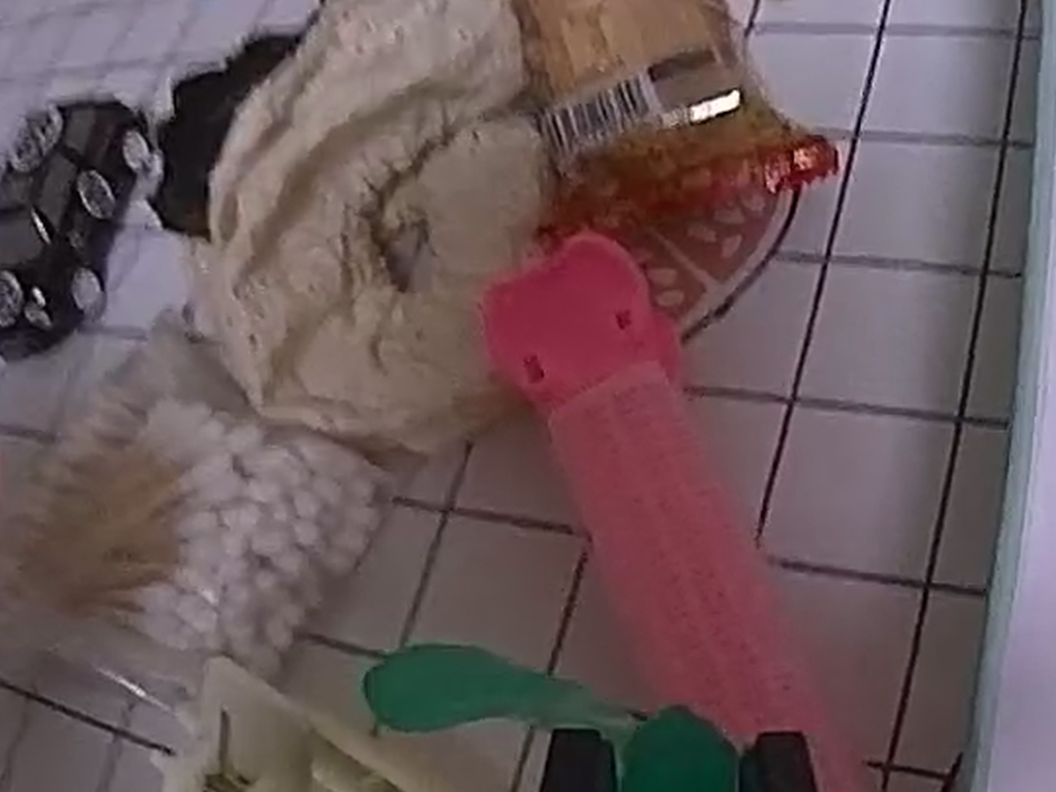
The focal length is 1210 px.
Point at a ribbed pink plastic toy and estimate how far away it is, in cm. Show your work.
Pixel: (579, 337)
Opposite edges: (608, 595), (748, 528)
Size in pixels = √((748 - 608)² + (595 - 528)²) = 155 px
Physical size ≈ 2.3 cm
Distance = focal length · physical size / size in pixels = 1210 · 2.3 / 155 = 18.0 cm
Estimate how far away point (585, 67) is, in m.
0.219
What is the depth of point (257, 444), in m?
0.199
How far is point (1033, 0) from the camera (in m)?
0.227
